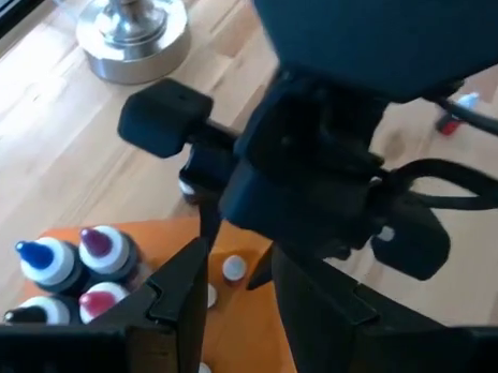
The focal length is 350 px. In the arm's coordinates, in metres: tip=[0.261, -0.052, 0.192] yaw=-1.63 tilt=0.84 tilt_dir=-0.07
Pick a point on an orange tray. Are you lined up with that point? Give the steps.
Orange tray: at (246, 352)
Where the gripper would land if lowered straight down: (222, 333)
Error right in the picture ~ 0.018 m
Error up in the picture ~ -0.014 m
Picture right, in the arm's axes = (cos(yaw), sin(yaw)) = (cos(-1.63), sin(-1.63)) = (-0.059, -0.998)
Picture up, in the arm's axes = (-sin(yaw), cos(yaw)) = (0.998, -0.059)
Move = error right * picture right + error up * picture up = 0.018 * (-0.059, -0.998) + (-0.014) * (0.998, -0.059) = (-0.015, -0.017) m
Target = tip + move = (0.261, -0.052) + (-0.015, -0.017) = (0.246, -0.069) m
Distance to move = sqrt((-0.015)**2 + (-0.017)**2) = 0.023 m
Lined up (within 0.02 m)? 0.023 >= 0.02, so no
